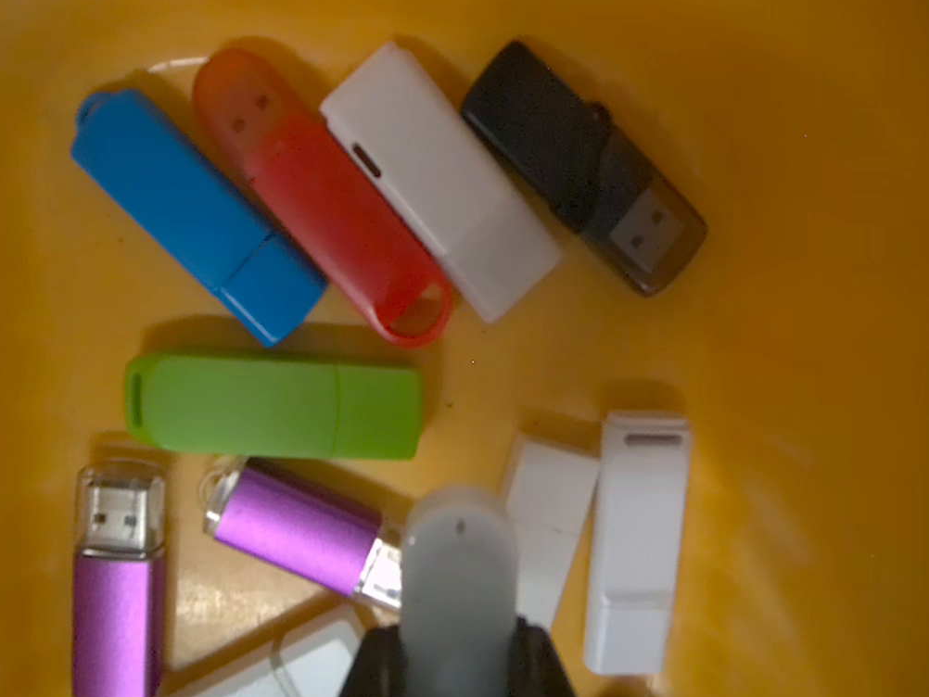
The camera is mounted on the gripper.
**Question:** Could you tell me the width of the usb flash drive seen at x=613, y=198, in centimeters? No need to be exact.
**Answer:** approx. 2cm

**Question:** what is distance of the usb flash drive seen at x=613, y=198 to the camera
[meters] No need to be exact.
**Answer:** approx. 0.12m

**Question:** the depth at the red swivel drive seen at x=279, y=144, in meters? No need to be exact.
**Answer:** approx. 0.11m

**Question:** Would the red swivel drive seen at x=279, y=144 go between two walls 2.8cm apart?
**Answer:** yep

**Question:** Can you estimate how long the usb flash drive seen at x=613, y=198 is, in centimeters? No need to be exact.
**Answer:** approx. 5cm

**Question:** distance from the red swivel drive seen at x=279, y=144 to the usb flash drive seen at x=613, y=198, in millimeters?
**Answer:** approx. 63mm

